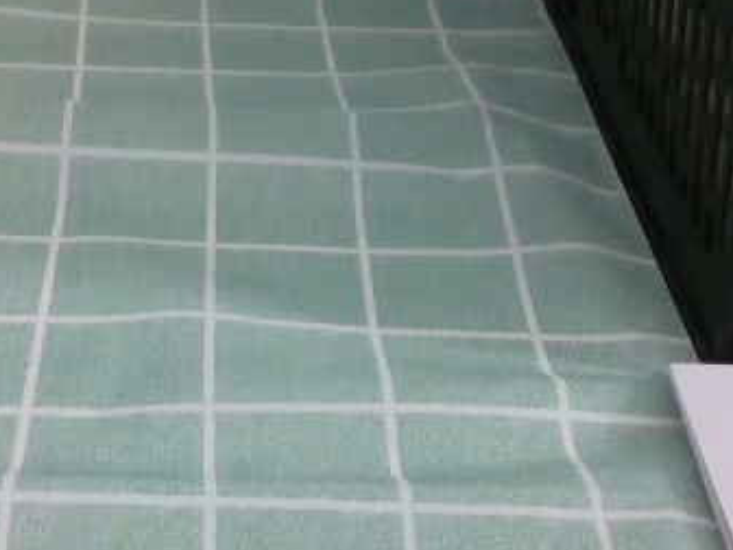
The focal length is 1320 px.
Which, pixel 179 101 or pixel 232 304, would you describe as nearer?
pixel 232 304

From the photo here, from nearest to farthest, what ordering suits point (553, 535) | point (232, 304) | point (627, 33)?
point (553, 535)
point (232, 304)
point (627, 33)

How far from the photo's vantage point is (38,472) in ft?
1.080

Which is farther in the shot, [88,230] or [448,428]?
[88,230]

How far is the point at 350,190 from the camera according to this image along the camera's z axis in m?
0.453

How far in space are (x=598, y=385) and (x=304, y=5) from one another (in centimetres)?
25.6

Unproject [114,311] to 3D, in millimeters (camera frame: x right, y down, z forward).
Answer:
(-74, 11, 388)

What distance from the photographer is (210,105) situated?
496mm

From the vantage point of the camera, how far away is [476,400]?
369 mm

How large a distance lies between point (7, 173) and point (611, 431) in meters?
0.216

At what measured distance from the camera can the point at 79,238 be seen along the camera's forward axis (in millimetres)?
416

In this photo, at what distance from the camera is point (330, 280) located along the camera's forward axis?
41.1 centimetres

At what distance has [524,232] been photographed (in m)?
0.442

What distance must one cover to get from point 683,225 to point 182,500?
0.611 ft

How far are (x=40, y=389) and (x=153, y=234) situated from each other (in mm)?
82

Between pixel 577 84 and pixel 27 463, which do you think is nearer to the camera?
pixel 27 463

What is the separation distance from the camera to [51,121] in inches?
18.47

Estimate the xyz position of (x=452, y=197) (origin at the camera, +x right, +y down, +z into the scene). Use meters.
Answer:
(0.029, -0.026, 0.455)

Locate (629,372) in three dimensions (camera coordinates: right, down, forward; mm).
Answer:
(76, 28, 387)

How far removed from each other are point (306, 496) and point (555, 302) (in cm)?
11.9

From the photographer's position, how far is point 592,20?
20.68 inches

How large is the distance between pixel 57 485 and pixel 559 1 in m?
0.339

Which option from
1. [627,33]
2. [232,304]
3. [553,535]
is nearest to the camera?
[553,535]
